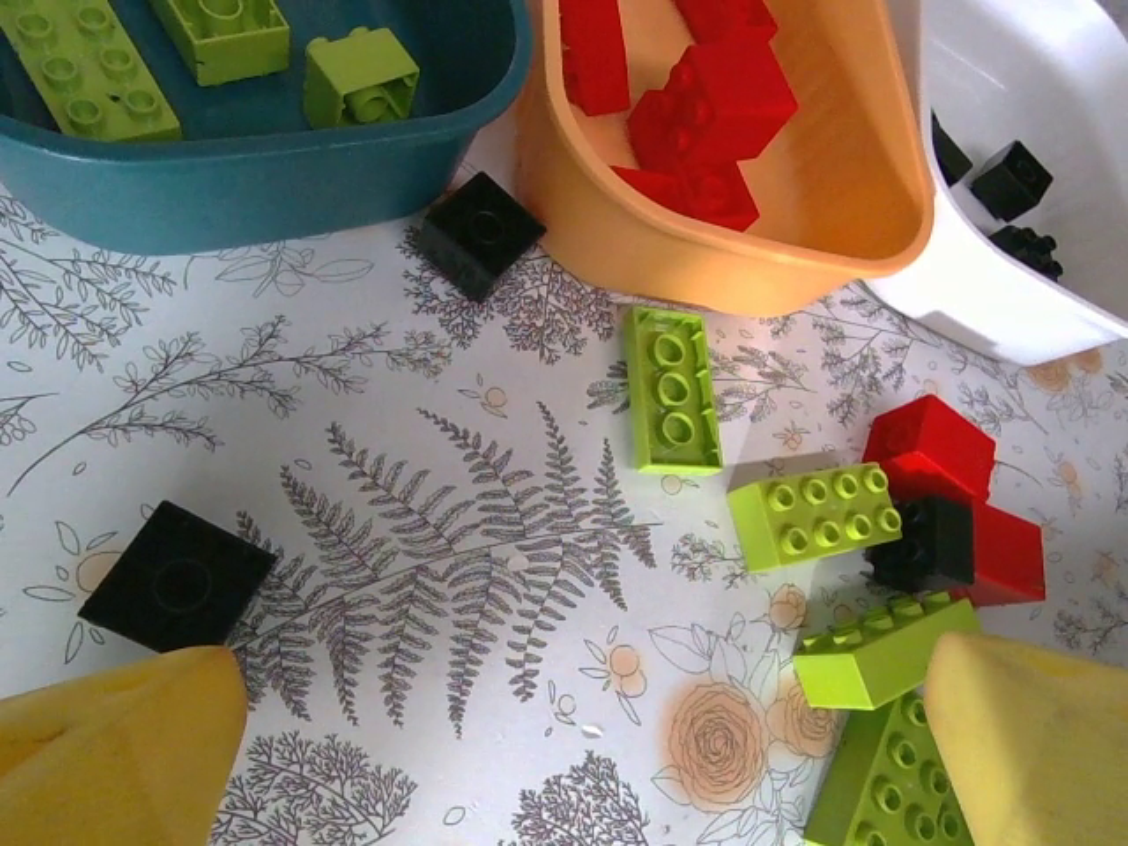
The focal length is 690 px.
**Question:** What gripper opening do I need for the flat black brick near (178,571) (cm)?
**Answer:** Around 3.2 cm, I'd say.

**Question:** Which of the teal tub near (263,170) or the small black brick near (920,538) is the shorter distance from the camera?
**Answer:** The teal tub is the nearer one.

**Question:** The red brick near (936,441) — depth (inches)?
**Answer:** About 10.8 in.

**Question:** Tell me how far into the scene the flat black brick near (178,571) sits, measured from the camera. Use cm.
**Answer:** It's roughly 16.9 cm from the lens.

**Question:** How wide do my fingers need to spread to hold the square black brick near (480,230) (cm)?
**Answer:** I'd put it at 3.2 cm.

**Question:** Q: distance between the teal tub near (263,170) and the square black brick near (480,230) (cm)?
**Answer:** It comes to 7.7 cm.

